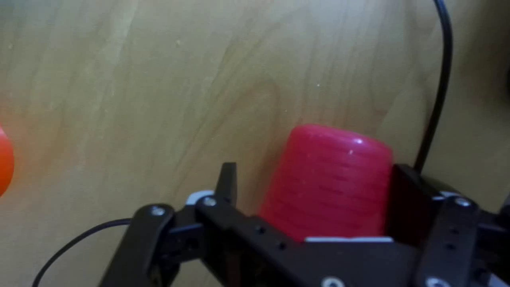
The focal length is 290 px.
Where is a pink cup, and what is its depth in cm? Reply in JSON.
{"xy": [326, 183], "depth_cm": 14.4}
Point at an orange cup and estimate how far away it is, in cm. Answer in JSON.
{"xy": [4, 161], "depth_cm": 19.5}
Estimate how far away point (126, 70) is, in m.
0.19
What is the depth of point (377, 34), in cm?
18.8
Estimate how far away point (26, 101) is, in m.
0.20
